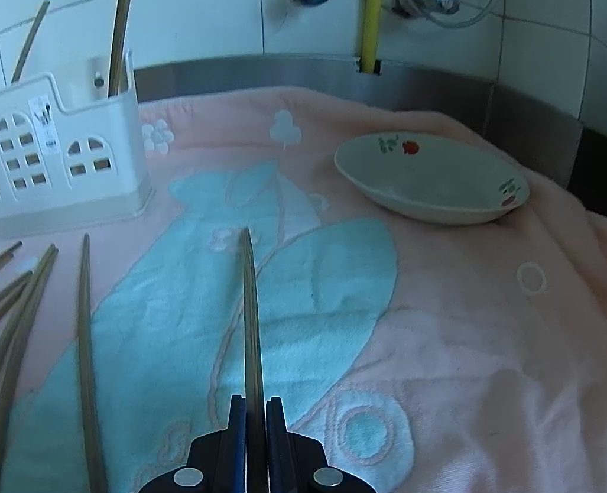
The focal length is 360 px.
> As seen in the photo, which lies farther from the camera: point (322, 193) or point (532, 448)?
Point (322, 193), by depth.
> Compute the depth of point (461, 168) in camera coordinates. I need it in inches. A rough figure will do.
14 inches or so.
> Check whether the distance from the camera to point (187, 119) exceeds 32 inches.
No
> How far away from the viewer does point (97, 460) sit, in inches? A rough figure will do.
Estimated at 5 inches.
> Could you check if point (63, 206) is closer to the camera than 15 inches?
Yes
